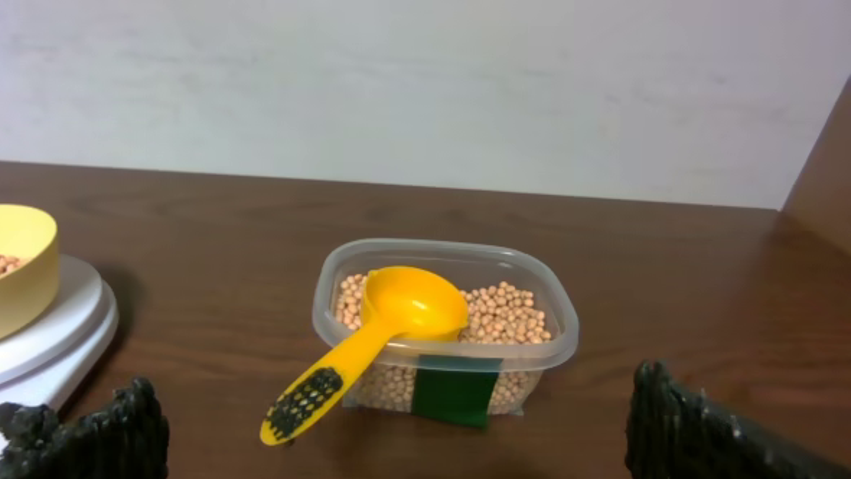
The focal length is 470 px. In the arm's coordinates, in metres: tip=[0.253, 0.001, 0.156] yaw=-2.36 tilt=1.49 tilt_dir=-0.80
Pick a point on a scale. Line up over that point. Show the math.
Scale: at (15, 359)
Spot straight below the gripper: below the picture
Gap right in the picture: about -0.208 m
Gap up in the picture: about 0.139 m
Picture right, in the arm's axes = (cos(yaw), sin(yaw)) = (cos(-2.36), sin(-2.36)) = (-0.710, -0.704)
Picture up, in the arm's axes = (-sin(yaw), cos(yaw)) = (0.704, -0.710)
Move = gap right * picture right + gap up * picture up = -0.208 * (-0.710, -0.704) + 0.139 * (0.704, -0.710) = (0.246, 0.048) m
Target = tip + move = (0.253, 0.001) + (0.246, 0.048) = (0.499, 0.049) m
Length of the move = sqrt(0.246^2 + 0.048^2) = 0.251 m
Lined up already (within 0.02 m)? 0.251 >= 0.02, so no
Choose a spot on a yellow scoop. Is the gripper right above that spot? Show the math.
Yellow scoop: at (377, 332)
Spot straight below the gripper: below the picture
Gap right in the picture: about 0.000 m
Gap up in the picture: about 0.131 m
Picture right, in the arm's axes = (cos(yaw), sin(yaw)) = (cos(-2.36), sin(-2.36)) = (-0.710, -0.704)
Picture up, in the arm's axes = (-sin(yaw), cos(yaw)) = (0.704, -0.710)
Move = gap right * picture right + gap up * picture up = 0.000 * (-0.710, -0.704) + 0.131 * (0.704, -0.710) = (0.092, -0.093) m
Target = tip + move = (0.253, 0.001) + (0.092, -0.093) = (0.345, -0.092) m
Length of the move = sqrt(0.092^2 + (-0.093)^2) = 0.131 m
Lined up (within 0.02 m)? 0.131 >= 0.02, so no
